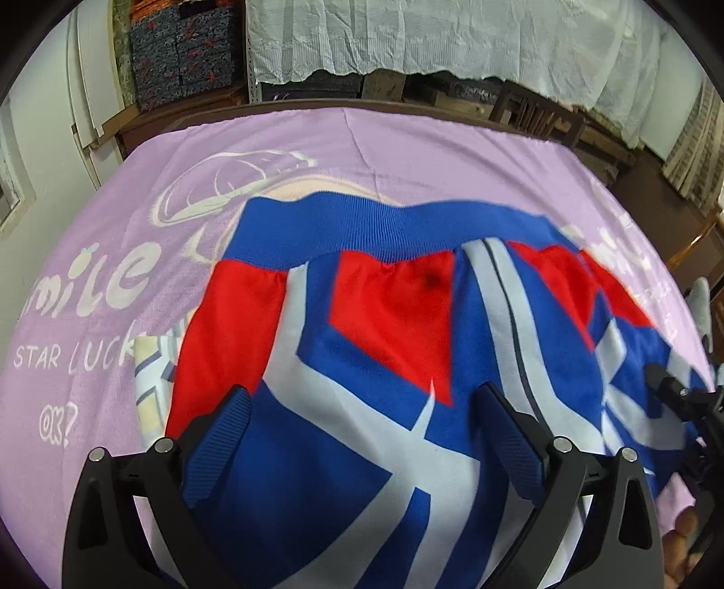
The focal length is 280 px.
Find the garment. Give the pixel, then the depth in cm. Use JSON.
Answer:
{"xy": [385, 326], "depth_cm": 11.3}

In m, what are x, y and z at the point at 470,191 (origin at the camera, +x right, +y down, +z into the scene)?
(0.110, -0.119, 0.252)

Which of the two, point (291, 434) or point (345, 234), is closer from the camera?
point (291, 434)

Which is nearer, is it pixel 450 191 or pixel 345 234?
pixel 345 234

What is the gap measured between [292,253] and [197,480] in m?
0.109

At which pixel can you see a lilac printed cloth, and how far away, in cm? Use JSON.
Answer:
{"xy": [407, 150], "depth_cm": 29.5}

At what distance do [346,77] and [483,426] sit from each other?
116.0 cm

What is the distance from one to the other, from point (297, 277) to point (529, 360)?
0.110 metres

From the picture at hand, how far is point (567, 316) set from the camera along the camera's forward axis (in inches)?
4.37

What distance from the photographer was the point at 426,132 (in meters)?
0.336

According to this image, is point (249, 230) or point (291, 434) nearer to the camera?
point (291, 434)

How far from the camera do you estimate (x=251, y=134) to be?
11.87 inches

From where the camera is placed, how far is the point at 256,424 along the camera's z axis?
9.8 cm

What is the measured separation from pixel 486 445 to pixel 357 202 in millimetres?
138

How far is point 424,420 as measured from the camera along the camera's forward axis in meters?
0.100

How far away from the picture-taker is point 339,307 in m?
0.111

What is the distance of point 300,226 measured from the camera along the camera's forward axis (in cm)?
14.2

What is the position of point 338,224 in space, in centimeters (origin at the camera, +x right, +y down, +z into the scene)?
(-1.3, -4.3, 14.0)

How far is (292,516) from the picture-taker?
77 mm
